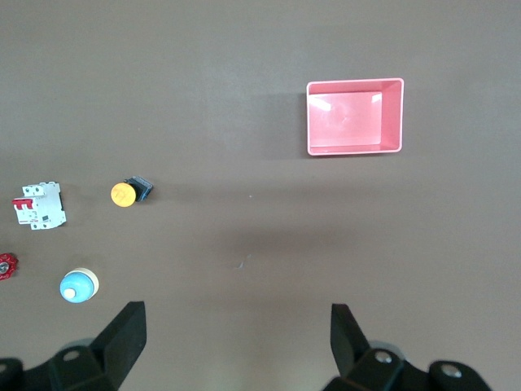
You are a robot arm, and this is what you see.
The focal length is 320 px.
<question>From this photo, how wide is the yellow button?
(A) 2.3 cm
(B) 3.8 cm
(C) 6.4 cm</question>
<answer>(B)</answer>
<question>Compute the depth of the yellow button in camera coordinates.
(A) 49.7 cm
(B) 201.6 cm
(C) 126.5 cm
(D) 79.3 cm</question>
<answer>(A)</answer>
